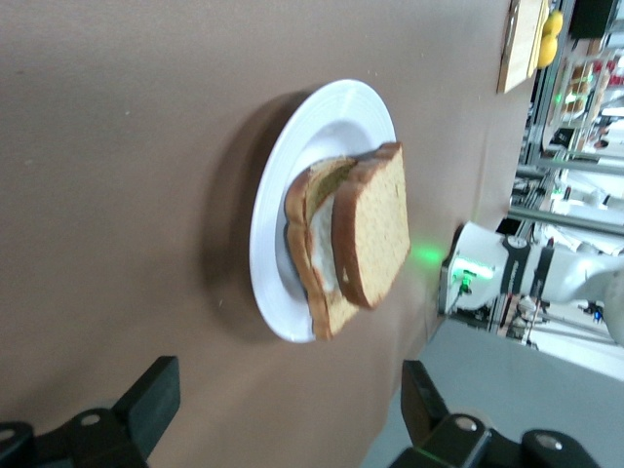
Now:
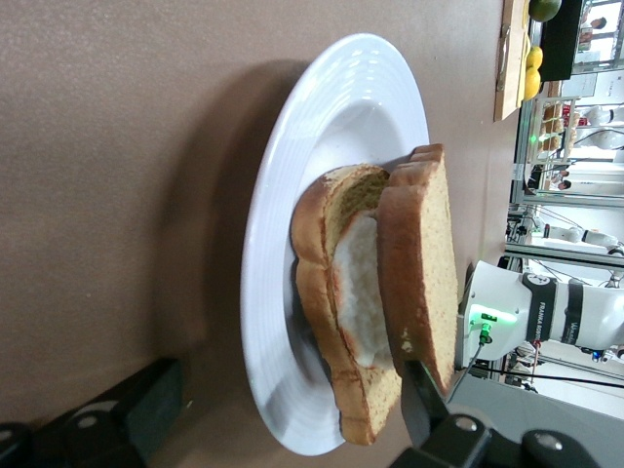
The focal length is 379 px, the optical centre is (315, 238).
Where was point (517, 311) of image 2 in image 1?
[493, 268]
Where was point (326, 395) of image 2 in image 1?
[303, 307]
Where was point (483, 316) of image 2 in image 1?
[464, 271]
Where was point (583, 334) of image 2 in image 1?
[547, 290]
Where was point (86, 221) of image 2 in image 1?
[173, 204]
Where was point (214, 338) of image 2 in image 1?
[235, 268]
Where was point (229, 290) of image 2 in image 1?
[244, 240]
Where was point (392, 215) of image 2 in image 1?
[341, 202]
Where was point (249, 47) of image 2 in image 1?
[260, 93]
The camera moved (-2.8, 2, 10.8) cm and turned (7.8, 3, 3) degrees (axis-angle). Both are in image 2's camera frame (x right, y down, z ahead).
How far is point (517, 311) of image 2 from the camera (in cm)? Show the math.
Same point in image 1: (493, 268)
Lens distortion: small
Without the rotation = (493, 268) rotated by (-7.8, -3, -3) degrees = (475, 311)
Parallax in x = 475 - 517 = -42 px
Pixels from centre = 475 - 315 = 160 px
Depth = (focal length * move right - pixels from centre * move ahead) / parallax = (379 * (-2.8) - 160 * 10.8) / (-42) = (-1061.2 - 1728) / (-42) = -2789.2 / (-42) = 66.4 cm
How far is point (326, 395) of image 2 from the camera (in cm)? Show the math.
Same point in image 1: (303, 307)
Lens distortion: small
Without the rotation = (303, 307) rotated by (-7.8, -3, -3) degrees = (287, 363)
Parallax in x = 287 - 326 = -39 px
Pixels from centre = 287 - 315 = -28 px
Depth = (focal length * move right - pixels from centre * move ahead) / parallax = (379 * (-2.8) - (-28) * 10.8) / (-39) = (-1061.2 - (-302.4)) / (-39) = -758.8 / (-39) = 19.5 cm
